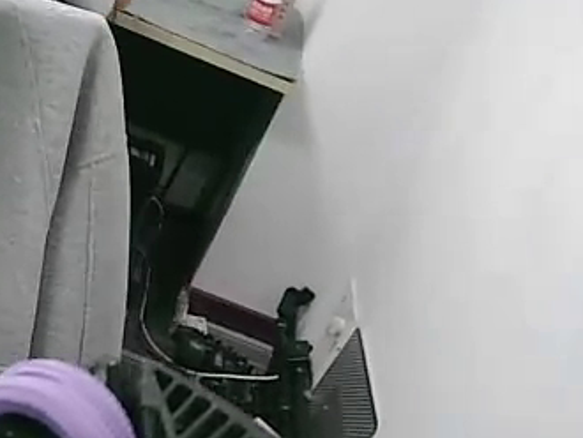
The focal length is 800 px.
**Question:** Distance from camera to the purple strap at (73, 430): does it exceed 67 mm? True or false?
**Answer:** true

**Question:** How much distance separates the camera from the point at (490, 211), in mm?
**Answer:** Its depth is about 1232 mm.

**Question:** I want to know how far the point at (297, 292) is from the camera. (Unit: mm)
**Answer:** It's roughly 1907 mm from the lens.

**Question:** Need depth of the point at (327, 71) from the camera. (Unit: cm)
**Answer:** Somewhere near 172.8 cm.

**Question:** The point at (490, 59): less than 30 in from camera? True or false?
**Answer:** false

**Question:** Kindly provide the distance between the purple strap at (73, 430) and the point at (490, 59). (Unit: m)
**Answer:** It's about 1.406 m.

